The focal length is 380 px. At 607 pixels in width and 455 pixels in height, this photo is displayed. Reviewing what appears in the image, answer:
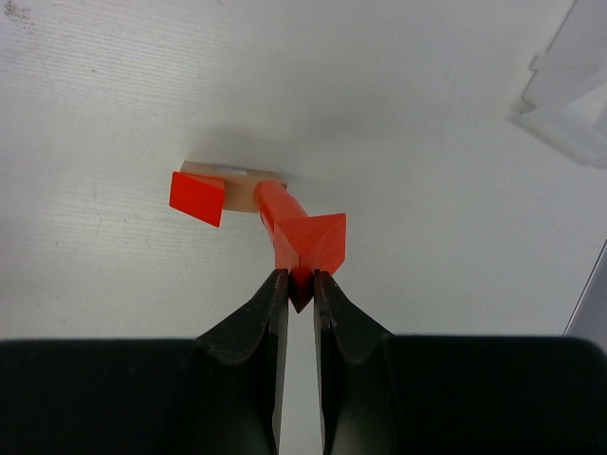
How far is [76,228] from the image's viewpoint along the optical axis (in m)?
0.310

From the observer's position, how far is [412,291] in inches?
16.16

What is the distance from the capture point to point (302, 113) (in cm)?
32.1

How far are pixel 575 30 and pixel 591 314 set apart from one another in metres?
0.364

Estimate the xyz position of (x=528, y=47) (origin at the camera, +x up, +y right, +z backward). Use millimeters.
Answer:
(167, 215, -347)

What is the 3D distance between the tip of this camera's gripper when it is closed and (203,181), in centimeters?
12.6

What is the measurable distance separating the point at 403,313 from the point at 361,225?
0.123 m

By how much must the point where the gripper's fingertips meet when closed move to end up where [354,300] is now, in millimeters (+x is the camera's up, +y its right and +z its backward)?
(-58, 57, -247)

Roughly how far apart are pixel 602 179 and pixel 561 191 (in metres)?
0.054

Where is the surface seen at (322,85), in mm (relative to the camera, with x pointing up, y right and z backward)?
(119, 19, -317)

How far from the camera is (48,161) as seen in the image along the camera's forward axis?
0.289m

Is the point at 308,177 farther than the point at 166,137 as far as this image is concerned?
Yes

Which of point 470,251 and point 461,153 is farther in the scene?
point 470,251

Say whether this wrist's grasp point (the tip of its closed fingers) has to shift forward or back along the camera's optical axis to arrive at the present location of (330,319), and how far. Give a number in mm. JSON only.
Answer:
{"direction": "back", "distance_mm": 57}

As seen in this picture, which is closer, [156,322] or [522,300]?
[156,322]

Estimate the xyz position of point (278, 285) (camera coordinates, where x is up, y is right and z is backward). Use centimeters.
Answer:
(-2.0, -0.7, -12.3)

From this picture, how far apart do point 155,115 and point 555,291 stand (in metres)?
0.494

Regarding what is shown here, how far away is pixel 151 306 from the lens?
348mm

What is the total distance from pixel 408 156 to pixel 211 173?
0.191 meters

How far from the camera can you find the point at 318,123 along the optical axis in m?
0.327

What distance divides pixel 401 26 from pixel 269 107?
5.20 inches

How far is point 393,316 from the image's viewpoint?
41.5 cm

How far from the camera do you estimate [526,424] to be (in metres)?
0.029

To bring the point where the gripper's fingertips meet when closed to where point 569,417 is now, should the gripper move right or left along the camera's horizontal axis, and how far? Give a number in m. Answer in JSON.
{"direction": "right", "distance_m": 0.021}

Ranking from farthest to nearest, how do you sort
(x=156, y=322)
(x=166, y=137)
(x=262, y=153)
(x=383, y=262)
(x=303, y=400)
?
(x=303, y=400) → (x=383, y=262) → (x=156, y=322) → (x=262, y=153) → (x=166, y=137)

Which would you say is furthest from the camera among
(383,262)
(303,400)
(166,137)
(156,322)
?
(303,400)

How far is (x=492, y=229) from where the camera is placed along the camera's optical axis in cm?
40.7
